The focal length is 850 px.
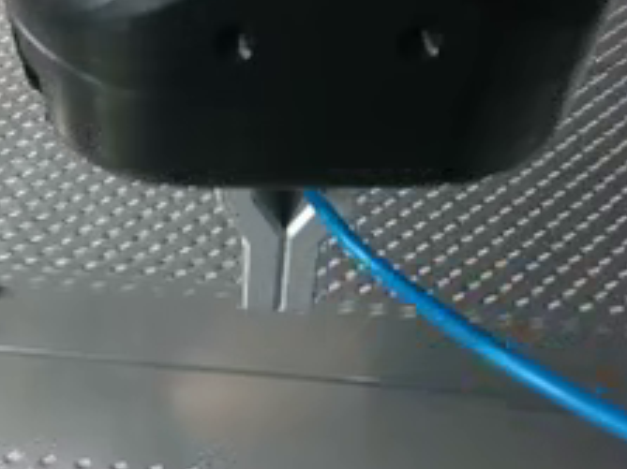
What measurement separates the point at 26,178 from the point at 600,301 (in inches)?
15.54

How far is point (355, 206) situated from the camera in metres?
0.610

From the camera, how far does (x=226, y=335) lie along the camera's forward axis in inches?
20.57

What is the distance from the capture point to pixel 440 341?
21.21 inches

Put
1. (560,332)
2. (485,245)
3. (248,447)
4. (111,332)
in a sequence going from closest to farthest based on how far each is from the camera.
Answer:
(248,447)
(111,332)
(560,332)
(485,245)

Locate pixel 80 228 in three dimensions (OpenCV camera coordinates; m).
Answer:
(-0.157, -0.004, 0.565)

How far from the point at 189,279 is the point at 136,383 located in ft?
0.278

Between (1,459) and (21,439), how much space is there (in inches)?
0.59

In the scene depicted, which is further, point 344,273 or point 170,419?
point 344,273

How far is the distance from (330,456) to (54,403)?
160mm

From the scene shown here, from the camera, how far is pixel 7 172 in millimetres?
592

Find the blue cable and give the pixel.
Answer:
(507,363)

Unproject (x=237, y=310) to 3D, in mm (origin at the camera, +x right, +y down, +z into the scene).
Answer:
(-48, 48, 535)

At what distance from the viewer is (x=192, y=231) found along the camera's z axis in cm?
57.5

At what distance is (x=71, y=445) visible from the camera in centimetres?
46.1

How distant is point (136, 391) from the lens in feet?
1.600

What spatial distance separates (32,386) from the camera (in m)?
0.482
